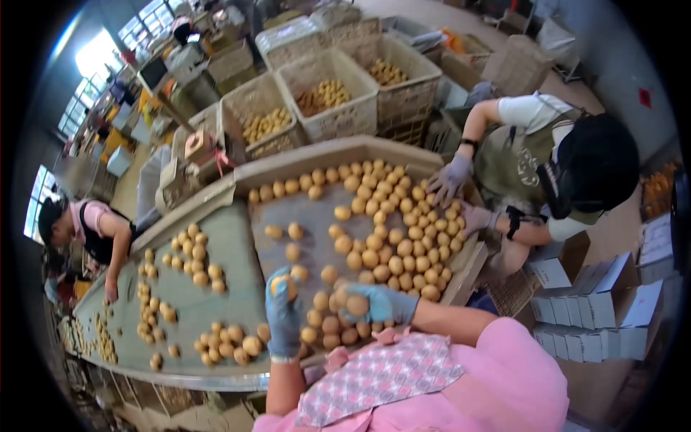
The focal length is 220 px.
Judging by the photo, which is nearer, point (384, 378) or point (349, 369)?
point (384, 378)

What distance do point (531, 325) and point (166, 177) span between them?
7.522 feet

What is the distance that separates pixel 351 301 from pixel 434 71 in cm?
99.9

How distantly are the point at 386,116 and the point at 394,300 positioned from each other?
2.894ft

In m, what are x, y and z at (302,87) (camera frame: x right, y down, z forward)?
(-0.289, -0.775, 1.096)

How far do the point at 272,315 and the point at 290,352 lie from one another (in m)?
0.087

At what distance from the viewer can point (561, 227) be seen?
0.444m

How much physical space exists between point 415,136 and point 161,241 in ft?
4.600

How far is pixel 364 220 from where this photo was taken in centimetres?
66.7

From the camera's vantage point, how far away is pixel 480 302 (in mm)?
960

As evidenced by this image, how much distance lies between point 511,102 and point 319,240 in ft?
2.274

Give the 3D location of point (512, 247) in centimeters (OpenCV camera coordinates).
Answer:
(54.5, 9.3, 60.5)

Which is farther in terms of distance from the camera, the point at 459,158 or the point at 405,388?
the point at 459,158

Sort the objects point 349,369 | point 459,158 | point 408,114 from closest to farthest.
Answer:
point 349,369 → point 459,158 → point 408,114

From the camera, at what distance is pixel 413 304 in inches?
16.39

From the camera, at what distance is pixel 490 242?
0.767 metres

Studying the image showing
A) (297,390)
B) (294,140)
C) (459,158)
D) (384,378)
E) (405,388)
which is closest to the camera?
(405,388)

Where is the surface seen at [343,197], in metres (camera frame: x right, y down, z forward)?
(-0.027, -0.068, 0.666)

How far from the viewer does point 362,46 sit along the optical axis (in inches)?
38.67

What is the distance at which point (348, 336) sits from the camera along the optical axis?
51.3 centimetres

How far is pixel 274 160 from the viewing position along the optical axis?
587 mm

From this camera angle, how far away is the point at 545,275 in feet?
2.978

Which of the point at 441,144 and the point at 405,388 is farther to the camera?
the point at 441,144
